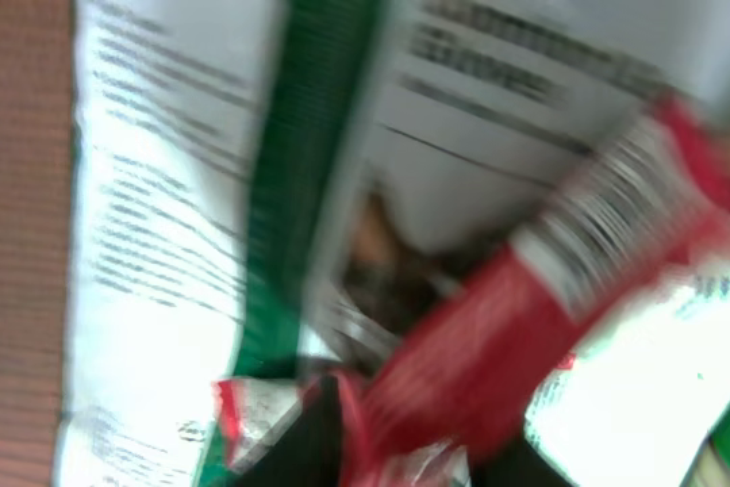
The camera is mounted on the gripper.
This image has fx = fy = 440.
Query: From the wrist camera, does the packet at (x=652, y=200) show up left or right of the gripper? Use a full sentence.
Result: Aligning the TCP with the packet at (x=652, y=200) requires a shift to the right.
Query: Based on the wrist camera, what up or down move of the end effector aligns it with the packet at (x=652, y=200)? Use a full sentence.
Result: Measured in the wrist cam image, the packet at (x=652, y=200)'s vertical distance from the end effector's aim line is 45 mm up.
